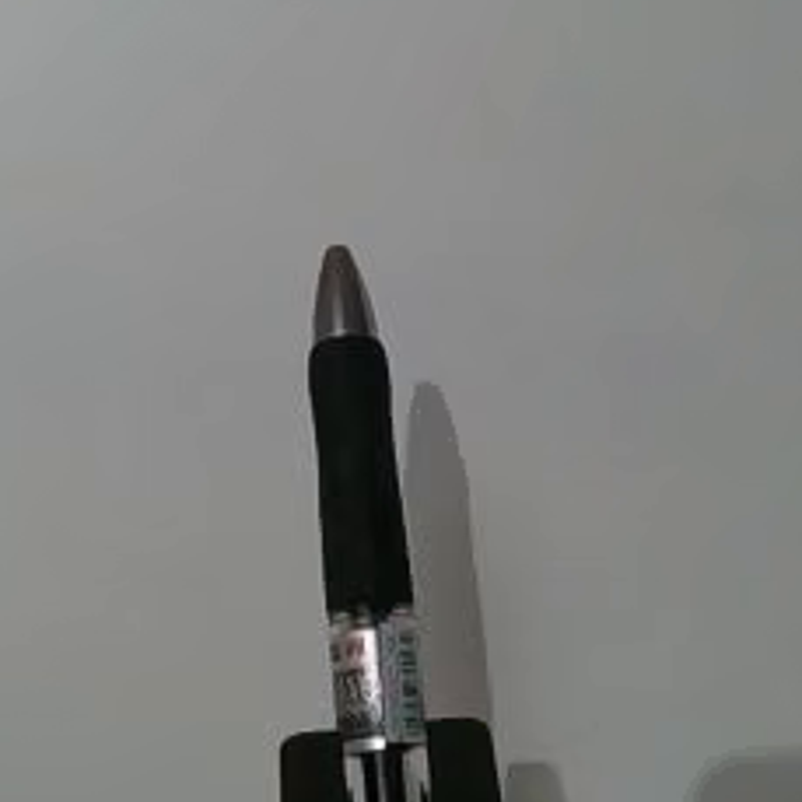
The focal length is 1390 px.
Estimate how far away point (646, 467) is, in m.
0.238
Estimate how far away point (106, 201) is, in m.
0.296
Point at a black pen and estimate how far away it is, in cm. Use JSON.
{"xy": [362, 502], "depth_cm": 18.3}
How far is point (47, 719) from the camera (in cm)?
24.5
